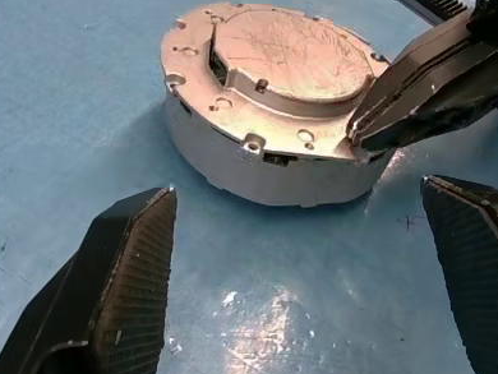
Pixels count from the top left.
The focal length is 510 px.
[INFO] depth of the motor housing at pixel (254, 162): 0.163 m
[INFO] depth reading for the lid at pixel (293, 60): 0.180 m
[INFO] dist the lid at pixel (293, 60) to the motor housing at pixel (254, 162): 0.041 m
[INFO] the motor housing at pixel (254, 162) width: 0.069 m
